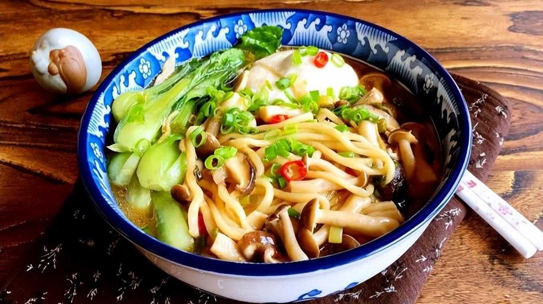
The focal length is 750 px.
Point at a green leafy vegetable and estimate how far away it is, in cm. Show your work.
Location: (175, 95)
Opposite edges: (115, 142), (242, 51)
Apparent size = √((242 − 115)² + (142 − 51)²) = 156 px
Real size ≈ 8.0 cm
Depth = focal length × real size ÷ apparent size = 750 × 8.0 ÷ 156 = 38.5 cm
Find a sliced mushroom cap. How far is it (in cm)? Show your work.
Location: (259, 247)
Opposite edges: (239, 240), (282, 258)
Apparent size = √((282 − 239)² + (258 − 240)²) = 47 px
Real size ≈ 2.0 cm
Depth = focal length × real size ÷ apparent size = 750 × 2.0 ÷ 47 = 31.9 cm
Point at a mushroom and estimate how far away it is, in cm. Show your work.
Location: (346, 220)
Opposite edges: (301, 213), (397, 226)
Apparent size = √((397 − 301)² + (226 − 213)²) = 97 px
Real size ≈ 4.3 cm
Depth = focal length × real size ÷ apparent size = 750 × 4.3 ÷ 97 = 33.2 cm
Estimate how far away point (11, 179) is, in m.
0.409
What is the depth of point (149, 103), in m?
0.380
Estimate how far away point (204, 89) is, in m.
0.400
